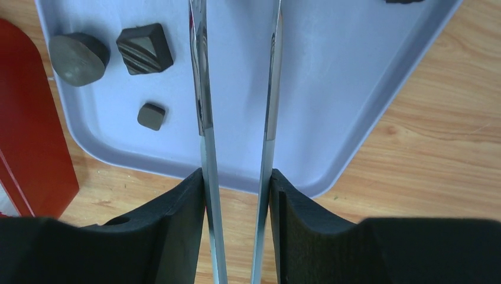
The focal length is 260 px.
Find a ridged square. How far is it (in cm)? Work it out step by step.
Position in the image: (145, 48)
Endpoints: (122, 56), (166, 43)
Span in the image = √((166 - 122)² + (56 - 43)²) = 46 px
Physical span ≈ 2.8 cm
Distance from the camera = focal length × physical span / span in the image = 260 × 2.8 / 46 = 15.8 cm
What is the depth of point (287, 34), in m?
0.155
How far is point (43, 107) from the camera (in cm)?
18.9
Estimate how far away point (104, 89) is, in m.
0.186
